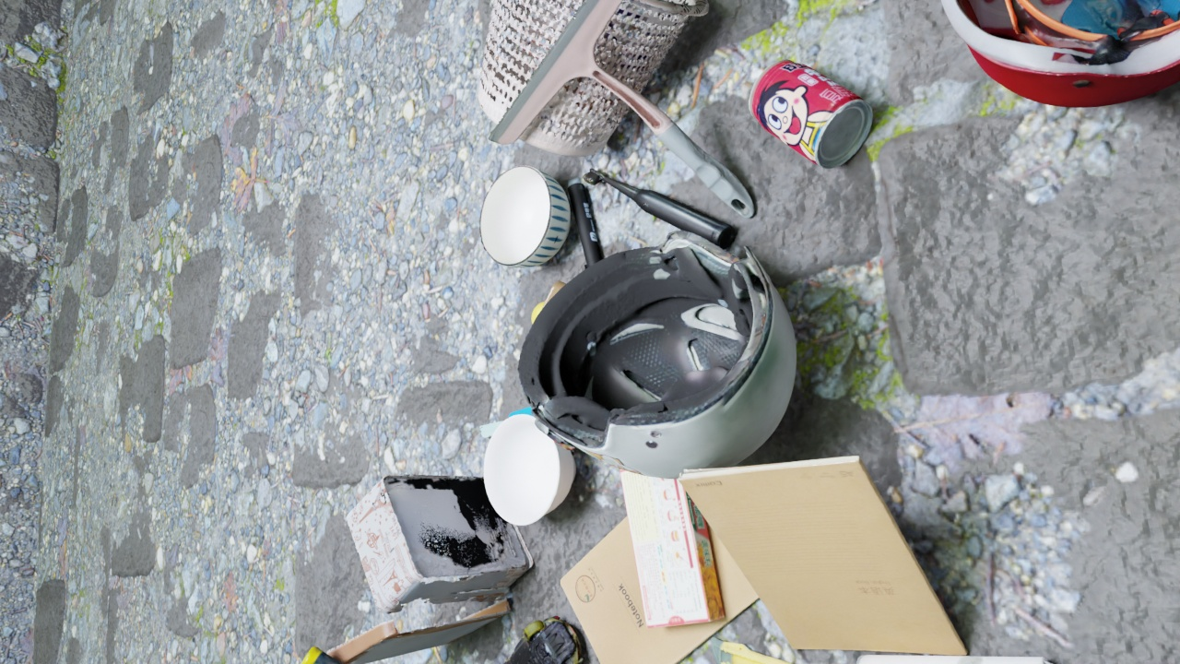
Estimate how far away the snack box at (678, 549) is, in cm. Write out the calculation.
Edges: (656, 477), (683, 625)
Physical size across the line of sight: about 14.7 cm
Size in pixels = sqrt((683 - 656)^2 + (625 - 477)^2) = 150 px
Focal length: about 850 px
Distance = focal length * physical size / size in pixels = 850 * 14.7 / 150 = 83.3 cm
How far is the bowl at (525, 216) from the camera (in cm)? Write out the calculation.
Edges: (525, 166), (525, 266)
Physical size across the line of sight: about 11.7 cm
Size in pixels = 266 - 166 = 100 px
Distance = focal length * physical size / size in pixels = 850 * 11.7 / 100 = 99.5 cm
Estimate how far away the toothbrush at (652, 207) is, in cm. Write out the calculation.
Edges: (587, 172), (734, 240)
Physical size across the line of sight: about 17.1 cm
Size in pixels = sqrt((734 - 587)^2 + (240 - 172)^2) = 162 px
Distance = focal length * physical size / size in pixels = 850 * 17.1 / 162 = 89.7 cm
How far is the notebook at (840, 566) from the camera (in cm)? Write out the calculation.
Edges: (681, 476), (965, 653)
Physical size across the line of sight: about 26.0 cm
Size in pixels = sqrt((965 - 681)^2 + (653 - 476)^2) = 335 px
Distance = focal length * physical size / size in pixels = 850 * 26.0 / 335 = 66.0 cm
